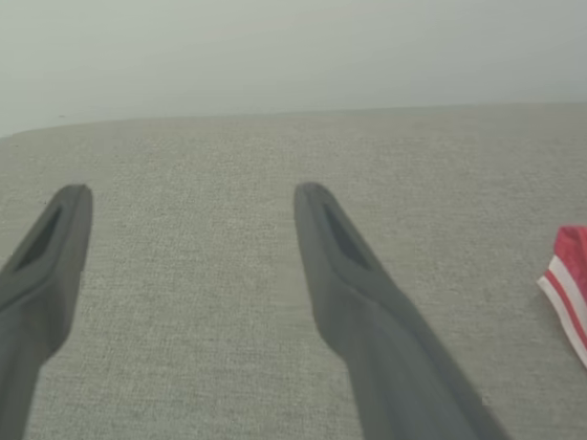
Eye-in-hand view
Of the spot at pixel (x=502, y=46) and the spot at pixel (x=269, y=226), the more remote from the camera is the spot at pixel (x=502, y=46).
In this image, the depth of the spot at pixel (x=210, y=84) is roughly 25.7 in.
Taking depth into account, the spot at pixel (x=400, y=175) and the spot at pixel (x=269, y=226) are 4.1 in apart.
